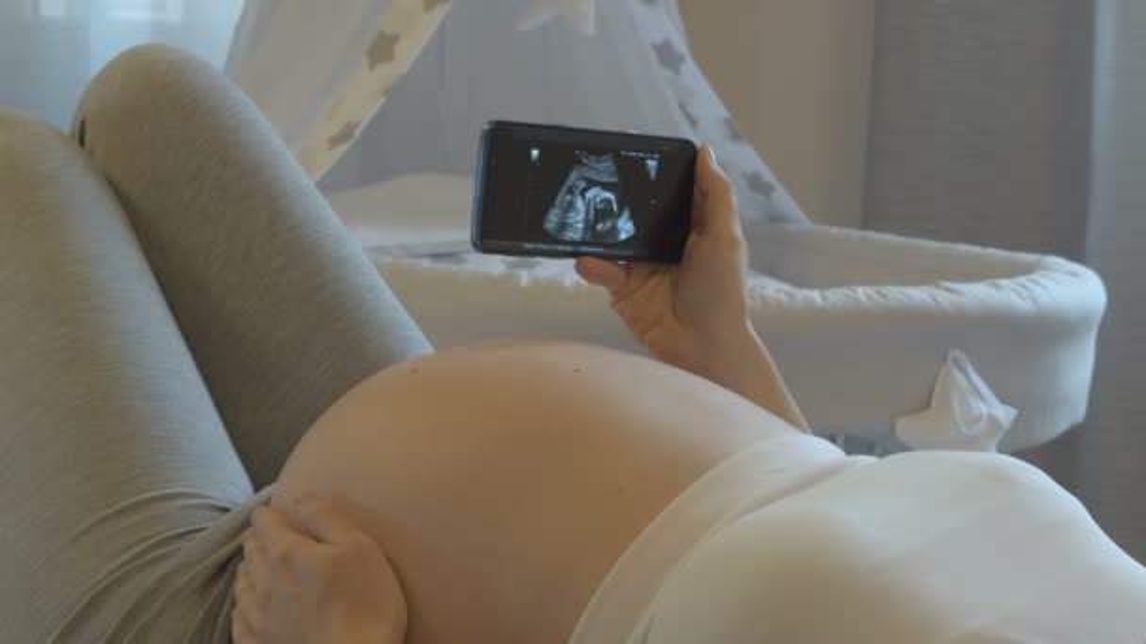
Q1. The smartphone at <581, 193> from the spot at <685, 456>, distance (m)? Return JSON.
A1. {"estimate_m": 0.28}

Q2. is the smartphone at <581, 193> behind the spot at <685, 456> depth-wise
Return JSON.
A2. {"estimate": true}

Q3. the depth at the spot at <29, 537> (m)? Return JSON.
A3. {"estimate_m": 1.30}

